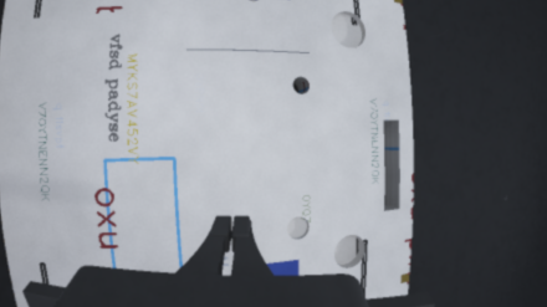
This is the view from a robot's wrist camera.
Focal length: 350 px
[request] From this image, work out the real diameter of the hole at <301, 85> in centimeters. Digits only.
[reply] 0.9
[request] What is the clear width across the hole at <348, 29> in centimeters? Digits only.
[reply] 2.0
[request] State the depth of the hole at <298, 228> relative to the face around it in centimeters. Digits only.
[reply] 0.3
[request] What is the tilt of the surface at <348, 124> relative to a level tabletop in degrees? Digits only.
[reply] 0
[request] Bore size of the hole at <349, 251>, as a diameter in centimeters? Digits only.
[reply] 1.8
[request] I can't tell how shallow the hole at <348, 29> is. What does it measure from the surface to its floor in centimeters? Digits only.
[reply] 0.4
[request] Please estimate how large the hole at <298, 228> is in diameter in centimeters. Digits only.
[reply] 1.1
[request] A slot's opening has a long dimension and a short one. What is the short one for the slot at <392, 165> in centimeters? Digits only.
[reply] 1.0
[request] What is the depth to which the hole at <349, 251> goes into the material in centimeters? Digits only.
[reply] 0.6
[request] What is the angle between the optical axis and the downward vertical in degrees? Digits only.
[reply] 16
